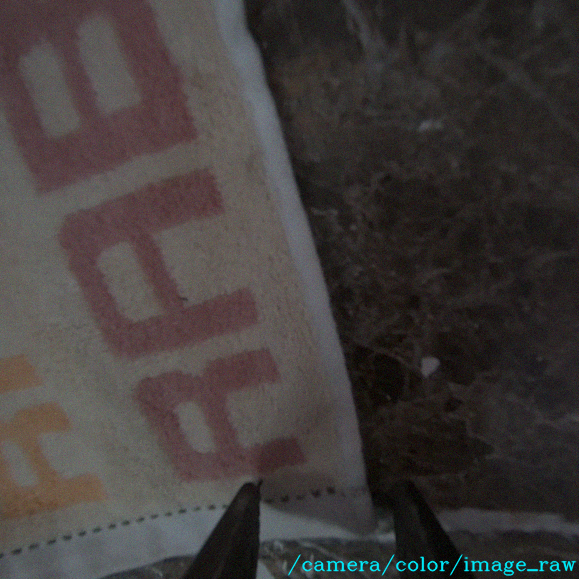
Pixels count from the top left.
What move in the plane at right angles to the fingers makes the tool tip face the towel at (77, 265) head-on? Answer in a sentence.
Aiming the tool tip at the towel at (77, 265) without moving forward requires 59 millimetres left and 58 millimetres up.

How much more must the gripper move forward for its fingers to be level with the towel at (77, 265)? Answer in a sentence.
The gripper's remaining advance to be level with the towel at (77, 265) is 17 millimetres.

